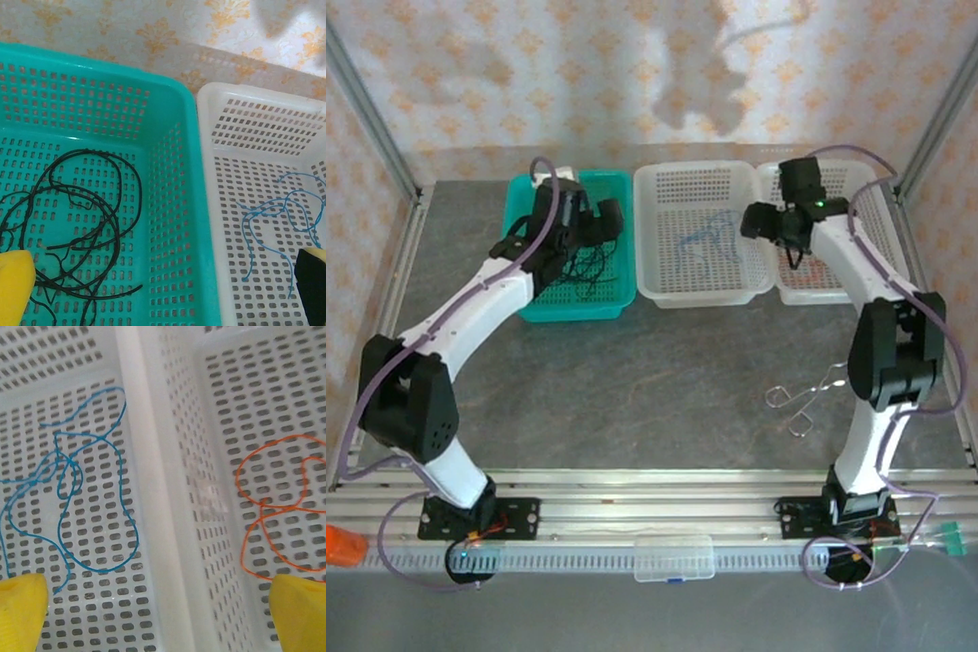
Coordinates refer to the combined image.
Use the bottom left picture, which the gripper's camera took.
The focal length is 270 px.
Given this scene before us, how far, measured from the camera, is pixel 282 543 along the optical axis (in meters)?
0.213

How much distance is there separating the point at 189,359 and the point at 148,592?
208 millimetres

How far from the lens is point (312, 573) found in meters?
0.206

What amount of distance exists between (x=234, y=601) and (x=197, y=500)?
7.7cm

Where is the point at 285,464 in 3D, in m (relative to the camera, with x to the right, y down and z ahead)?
(0.101, -0.020, 0.222)

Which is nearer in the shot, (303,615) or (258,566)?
(303,615)

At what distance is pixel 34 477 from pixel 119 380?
0.419 ft

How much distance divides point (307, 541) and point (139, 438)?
16.0cm

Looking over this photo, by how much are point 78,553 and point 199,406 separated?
0.561 feet

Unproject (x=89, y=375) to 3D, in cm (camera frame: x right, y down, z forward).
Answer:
(-7.3, -11.3, 26.0)

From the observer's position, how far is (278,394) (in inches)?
9.13

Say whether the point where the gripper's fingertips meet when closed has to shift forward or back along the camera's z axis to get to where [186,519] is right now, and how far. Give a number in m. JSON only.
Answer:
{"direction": "forward", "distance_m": 0.037}

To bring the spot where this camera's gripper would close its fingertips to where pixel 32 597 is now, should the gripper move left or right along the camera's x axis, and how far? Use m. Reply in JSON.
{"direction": "left", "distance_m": 0.040}

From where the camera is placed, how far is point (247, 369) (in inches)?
9.46

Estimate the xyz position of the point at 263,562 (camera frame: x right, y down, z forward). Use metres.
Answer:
(0.081, 0.059, 0.215)

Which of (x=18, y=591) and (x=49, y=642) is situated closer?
(x=18, y=591)

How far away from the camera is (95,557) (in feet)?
0.775

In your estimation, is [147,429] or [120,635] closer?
[147,429]

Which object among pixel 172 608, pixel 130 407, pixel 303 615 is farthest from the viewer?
pixel 130 407

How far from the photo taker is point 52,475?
0.258 meters

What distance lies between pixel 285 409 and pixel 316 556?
123mm

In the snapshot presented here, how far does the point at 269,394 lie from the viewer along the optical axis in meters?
0.233

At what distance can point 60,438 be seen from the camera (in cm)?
26.4

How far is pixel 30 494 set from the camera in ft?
0.856

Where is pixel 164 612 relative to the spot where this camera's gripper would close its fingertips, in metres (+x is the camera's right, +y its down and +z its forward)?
(0.002, 0.024, 0.031)

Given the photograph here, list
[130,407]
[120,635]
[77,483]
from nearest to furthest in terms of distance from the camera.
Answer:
1. [130,407]
2. [120,635]
3. [77,483]

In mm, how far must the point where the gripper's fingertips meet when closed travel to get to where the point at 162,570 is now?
33
